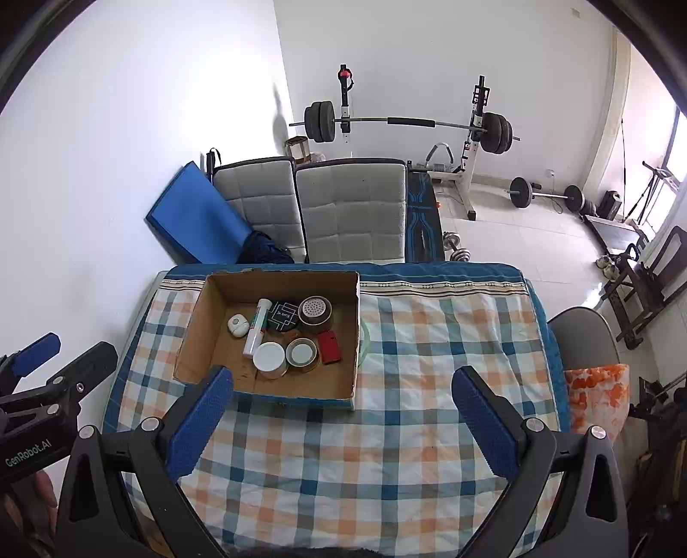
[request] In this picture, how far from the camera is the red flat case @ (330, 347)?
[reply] It's about 535 millimeters away.
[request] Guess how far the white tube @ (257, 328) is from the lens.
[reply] I'd estimate 545 millimeters.
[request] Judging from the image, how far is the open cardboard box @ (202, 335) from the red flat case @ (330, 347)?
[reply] That's roughly 280 millimeters.
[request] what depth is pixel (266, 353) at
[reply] Around 507 millimeters.
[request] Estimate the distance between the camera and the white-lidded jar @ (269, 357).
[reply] Roughly 502 millimeters from the viewpoint.
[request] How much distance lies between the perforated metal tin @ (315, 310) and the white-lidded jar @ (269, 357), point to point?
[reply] About 133 millimeters apart.
